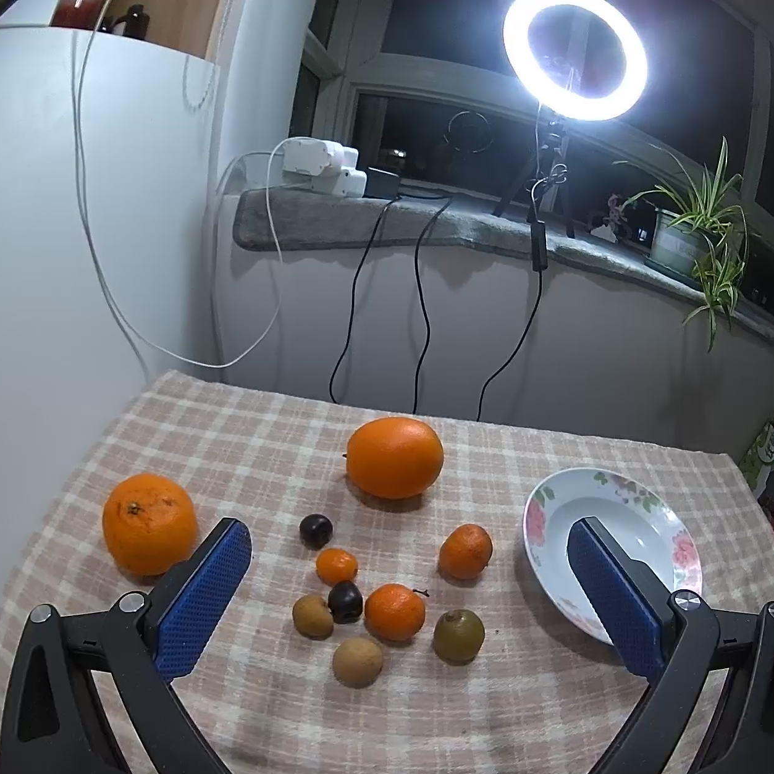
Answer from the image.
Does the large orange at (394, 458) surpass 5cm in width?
Yes
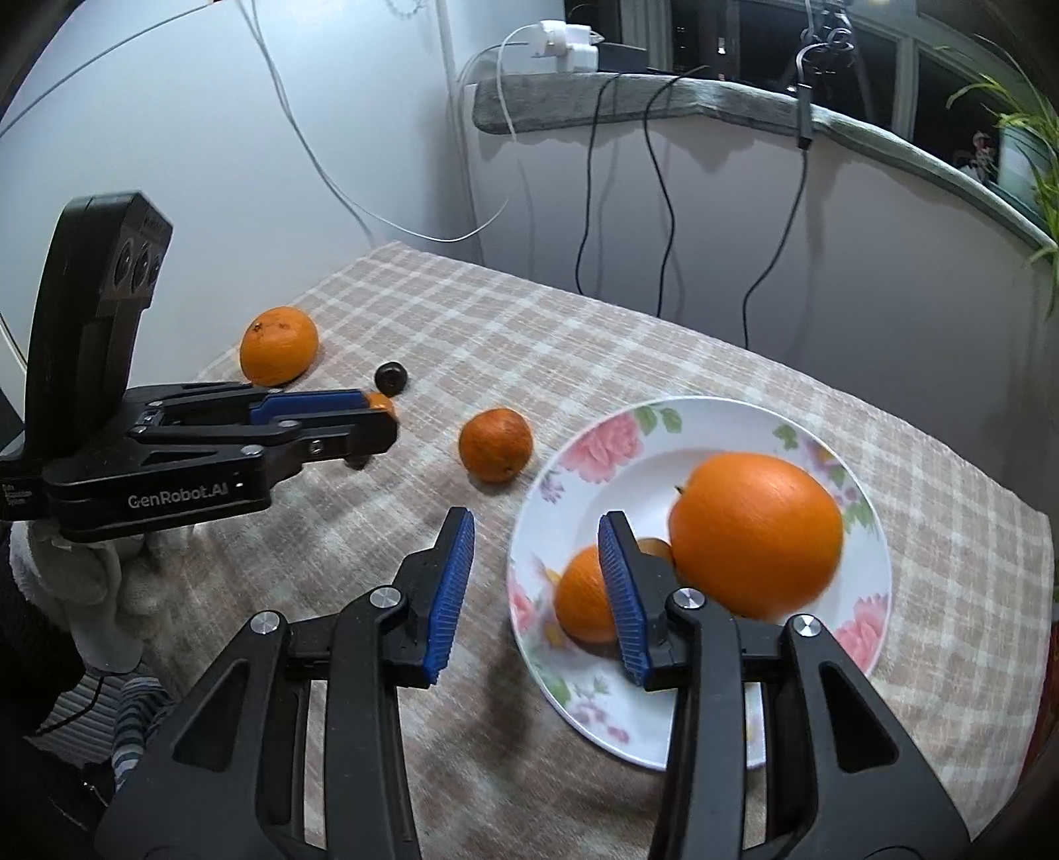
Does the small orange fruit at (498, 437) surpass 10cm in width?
No
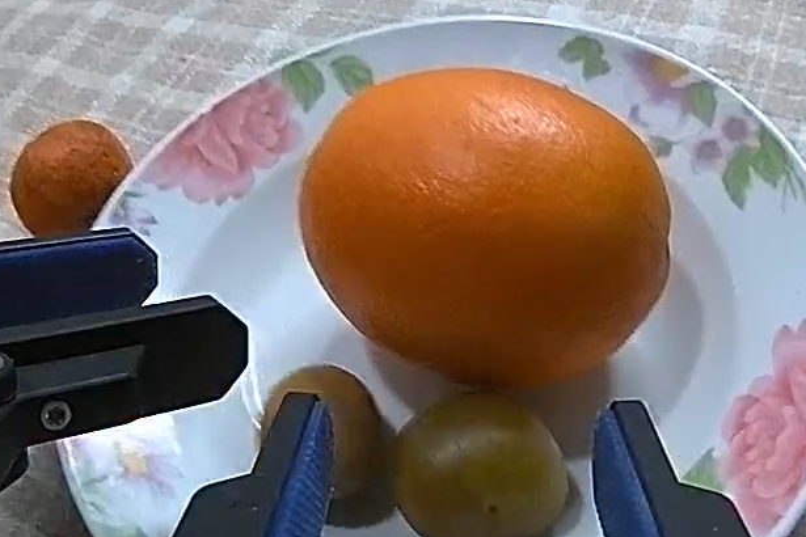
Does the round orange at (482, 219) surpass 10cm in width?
No
